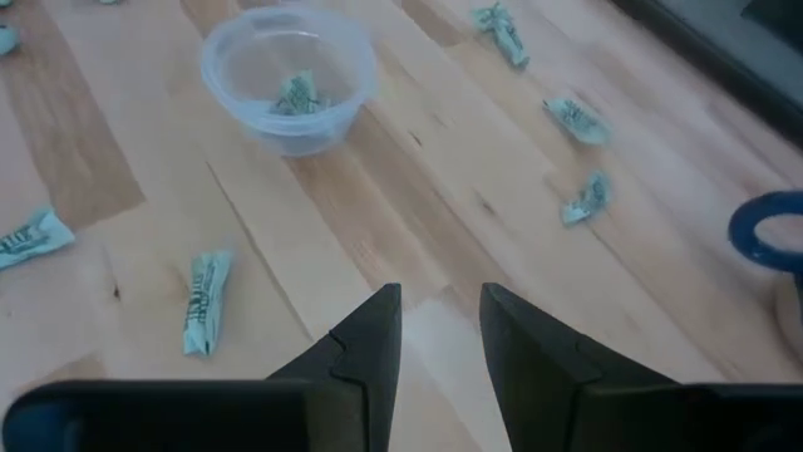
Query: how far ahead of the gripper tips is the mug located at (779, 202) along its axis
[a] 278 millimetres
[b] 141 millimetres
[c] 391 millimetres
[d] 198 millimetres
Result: b
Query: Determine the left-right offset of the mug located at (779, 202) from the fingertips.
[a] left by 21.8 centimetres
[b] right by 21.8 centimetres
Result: b
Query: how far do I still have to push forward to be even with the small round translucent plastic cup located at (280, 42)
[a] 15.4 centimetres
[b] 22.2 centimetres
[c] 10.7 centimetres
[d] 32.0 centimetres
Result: b
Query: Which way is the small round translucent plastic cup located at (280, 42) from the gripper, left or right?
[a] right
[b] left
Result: b
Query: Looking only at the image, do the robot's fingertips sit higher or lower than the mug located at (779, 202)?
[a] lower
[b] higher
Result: a
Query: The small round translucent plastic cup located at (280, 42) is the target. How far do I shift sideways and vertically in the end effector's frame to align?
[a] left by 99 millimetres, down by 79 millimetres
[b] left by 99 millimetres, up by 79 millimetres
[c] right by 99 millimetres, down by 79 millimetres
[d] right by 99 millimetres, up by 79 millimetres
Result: b
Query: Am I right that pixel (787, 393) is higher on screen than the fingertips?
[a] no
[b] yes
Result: a
